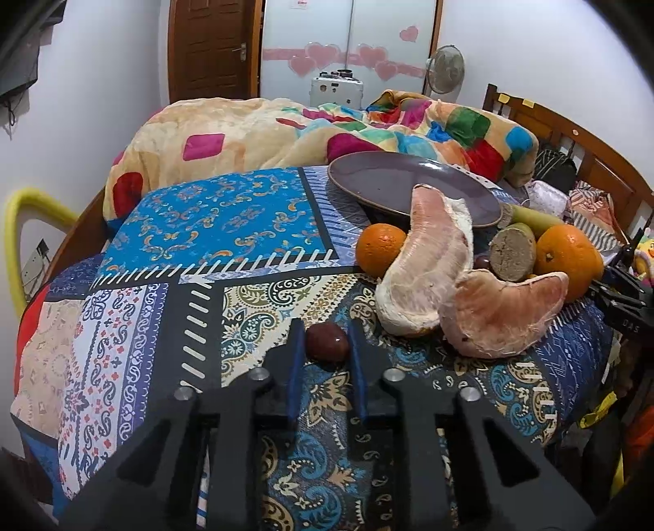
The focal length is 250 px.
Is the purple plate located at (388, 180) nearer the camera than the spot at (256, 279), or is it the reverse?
The spot at (256, 279)

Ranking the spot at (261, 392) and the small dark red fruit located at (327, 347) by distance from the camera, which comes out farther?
The small dark red fruit located at (327, 347)

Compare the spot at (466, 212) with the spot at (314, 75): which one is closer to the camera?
The spot at (466, 212)

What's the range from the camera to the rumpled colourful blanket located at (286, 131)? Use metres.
Approximately 0.507m

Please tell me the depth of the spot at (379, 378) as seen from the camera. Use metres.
Approximately 0.078m

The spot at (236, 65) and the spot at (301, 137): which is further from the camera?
The spot at (236, 65)

